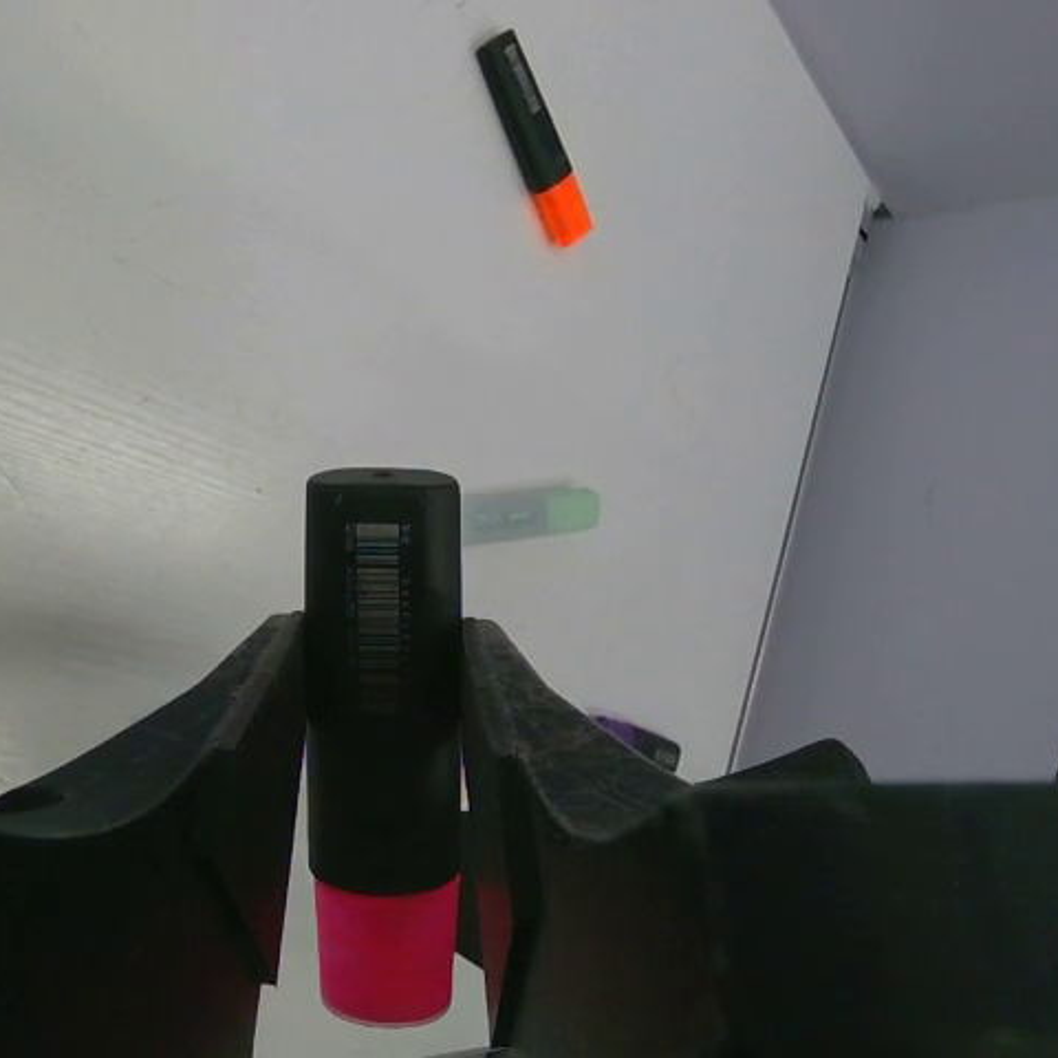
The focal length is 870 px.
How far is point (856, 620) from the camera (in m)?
0.698
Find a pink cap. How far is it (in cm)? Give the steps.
Location: (384, 946)
Opposite edges: (320, 953), (452, 953)
Span in pixels = 452 - 320 = 132 px
Real span ≈ 2.5 cm
Depth = focal length · real span / span in pixels = 870 · 2.5 / 132 = 16.5 cm
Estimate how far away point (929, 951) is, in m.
0.030
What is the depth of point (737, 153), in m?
0.573
